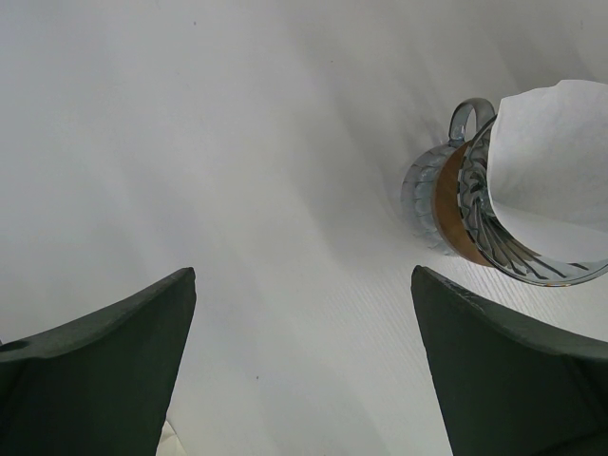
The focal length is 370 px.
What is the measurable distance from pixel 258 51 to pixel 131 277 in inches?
10.58

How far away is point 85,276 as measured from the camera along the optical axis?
1.254 feet

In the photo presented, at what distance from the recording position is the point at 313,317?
37.5 cm

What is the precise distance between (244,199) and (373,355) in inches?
8.09

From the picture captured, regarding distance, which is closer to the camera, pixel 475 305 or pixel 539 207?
pixel 475 305

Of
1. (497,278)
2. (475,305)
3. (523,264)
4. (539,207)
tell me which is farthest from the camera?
(497,278)

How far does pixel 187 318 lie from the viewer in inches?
5.52

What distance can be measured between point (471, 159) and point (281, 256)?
215mm

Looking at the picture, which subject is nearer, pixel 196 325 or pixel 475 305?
pixel 475 305

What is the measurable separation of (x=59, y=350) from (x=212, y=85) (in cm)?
36.2

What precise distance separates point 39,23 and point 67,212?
0.204 m

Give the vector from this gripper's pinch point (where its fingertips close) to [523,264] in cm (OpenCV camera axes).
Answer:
(11.8, 0.0, 4.8)

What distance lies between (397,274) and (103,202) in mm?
312

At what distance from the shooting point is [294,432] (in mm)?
372

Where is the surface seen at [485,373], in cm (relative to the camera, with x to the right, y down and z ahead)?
(4.3, 3.4, 8.9)

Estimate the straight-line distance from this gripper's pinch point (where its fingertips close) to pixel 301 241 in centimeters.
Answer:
22.8

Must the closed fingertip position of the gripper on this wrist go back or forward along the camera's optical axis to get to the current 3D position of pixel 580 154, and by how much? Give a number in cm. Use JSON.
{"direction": "forward", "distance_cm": 7.4}

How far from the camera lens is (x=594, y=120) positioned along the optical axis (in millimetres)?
207

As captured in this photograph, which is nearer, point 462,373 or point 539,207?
point 462,373

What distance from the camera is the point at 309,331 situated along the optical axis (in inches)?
14.75

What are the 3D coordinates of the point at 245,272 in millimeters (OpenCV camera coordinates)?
(-63, 42, 378)

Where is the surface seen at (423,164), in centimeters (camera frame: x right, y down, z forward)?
(11.0, -6.3, 35.1)

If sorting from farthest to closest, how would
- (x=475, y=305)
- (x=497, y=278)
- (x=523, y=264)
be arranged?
1. (x=497, y=278)
2. (x=523, y=264)
3. (x=475, y=305)

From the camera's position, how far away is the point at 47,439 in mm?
68

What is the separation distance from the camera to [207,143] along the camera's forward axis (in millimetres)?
383

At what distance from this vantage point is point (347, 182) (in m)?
0.378

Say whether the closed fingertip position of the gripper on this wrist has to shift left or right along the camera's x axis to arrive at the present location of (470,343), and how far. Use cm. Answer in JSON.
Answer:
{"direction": "right", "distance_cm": 4.5}
